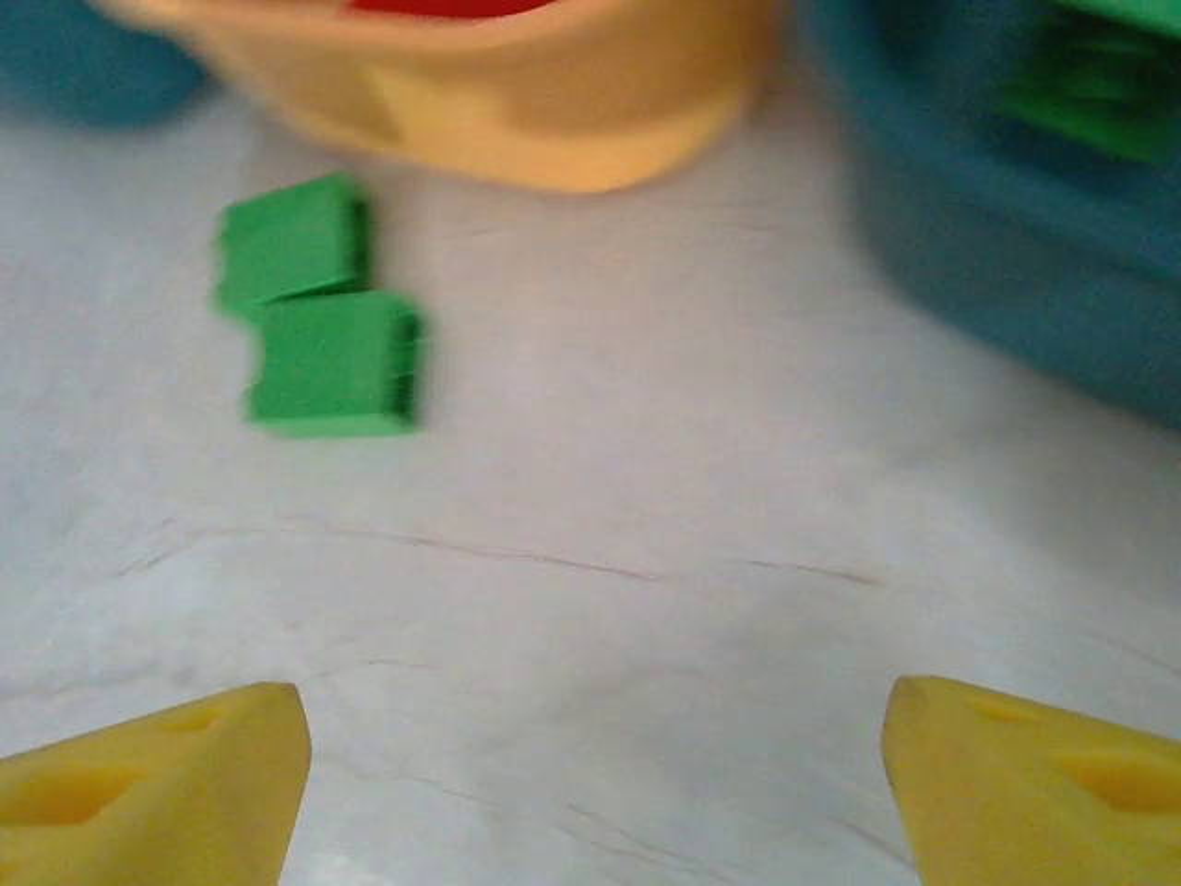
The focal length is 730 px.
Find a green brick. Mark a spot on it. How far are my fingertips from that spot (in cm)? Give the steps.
Where the fingertips would meet: at (593, 719), depth: about 9.3 cm
Green brick: at (338, 377), depth: about 16.8 cm
Ahead = object depth - fingertip depth = 16.8 - 9.3 = 7.5 cm
Right of the fingertips: about -5.8 cm
Down from the fingertips: about -5.1 cm
Total distance = sqrt(ahead^2 + right^2 + down^2) = sqrt(7.5^2 + (-5.8)^2 + (-5.1)^2) = 10.8 cm
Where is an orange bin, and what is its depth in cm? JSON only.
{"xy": [572, 93], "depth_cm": 13.2}
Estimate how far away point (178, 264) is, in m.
0.214
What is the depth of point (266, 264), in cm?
18.4
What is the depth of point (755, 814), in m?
0.136
